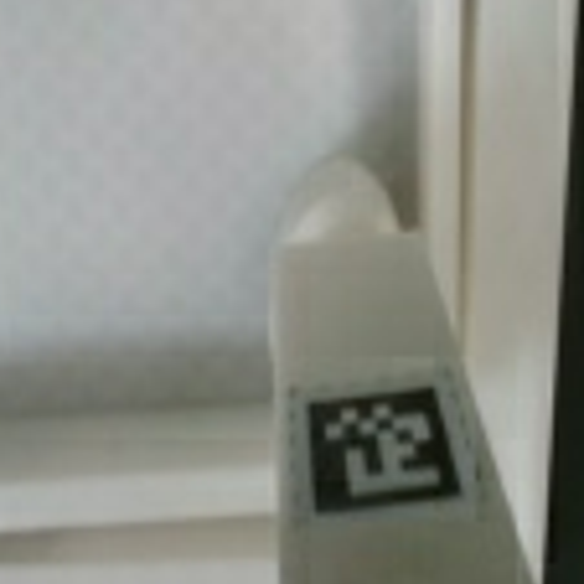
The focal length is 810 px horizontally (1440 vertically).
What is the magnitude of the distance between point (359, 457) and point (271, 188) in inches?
3.75

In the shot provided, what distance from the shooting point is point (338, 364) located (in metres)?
0.13

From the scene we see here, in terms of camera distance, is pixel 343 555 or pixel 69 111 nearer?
pixel 343 555

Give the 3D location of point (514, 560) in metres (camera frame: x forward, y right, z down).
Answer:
(0.097, 0.027, 0.018)

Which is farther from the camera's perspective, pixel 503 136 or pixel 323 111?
pixel 323 111

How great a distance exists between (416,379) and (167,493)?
0.259ft

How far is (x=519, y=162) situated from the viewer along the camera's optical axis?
17.5 cm

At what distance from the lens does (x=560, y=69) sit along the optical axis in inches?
6.76

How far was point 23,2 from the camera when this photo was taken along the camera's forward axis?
200mm

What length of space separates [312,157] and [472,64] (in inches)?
1.78

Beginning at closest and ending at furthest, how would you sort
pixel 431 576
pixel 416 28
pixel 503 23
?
pixel 431 576 → pixel 503 23 → pixel 416 28

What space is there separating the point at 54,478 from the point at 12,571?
0.02 meters

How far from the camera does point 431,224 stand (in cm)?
18.6

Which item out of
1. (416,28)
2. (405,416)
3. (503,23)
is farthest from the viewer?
(416,28)

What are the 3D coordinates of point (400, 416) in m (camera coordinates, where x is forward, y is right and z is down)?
(0.121, 0.016, 0.010)

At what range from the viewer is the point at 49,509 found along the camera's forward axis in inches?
7.45

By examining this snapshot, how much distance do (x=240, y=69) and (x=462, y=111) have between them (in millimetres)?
55

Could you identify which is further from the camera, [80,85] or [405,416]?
[80,85]

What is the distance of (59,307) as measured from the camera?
8.25 inches

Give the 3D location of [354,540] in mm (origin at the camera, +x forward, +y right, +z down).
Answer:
(102, 8, 18)

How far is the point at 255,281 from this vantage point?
20.7cm

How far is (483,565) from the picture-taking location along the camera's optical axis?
0.317ft

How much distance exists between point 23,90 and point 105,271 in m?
0.03
